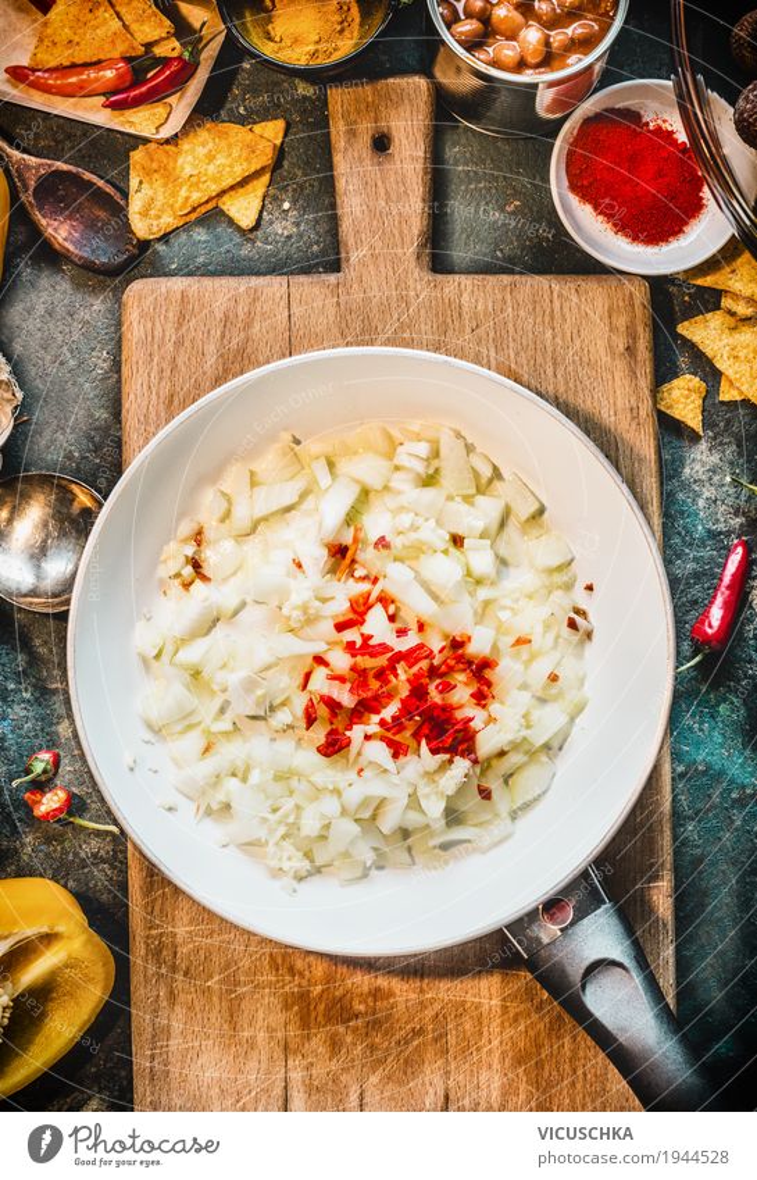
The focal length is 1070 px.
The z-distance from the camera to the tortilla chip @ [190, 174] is 491mm.
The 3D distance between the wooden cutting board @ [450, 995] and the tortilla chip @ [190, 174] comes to 396mm.
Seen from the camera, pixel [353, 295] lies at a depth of 492mm.
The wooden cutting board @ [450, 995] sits 491mm from the camera.
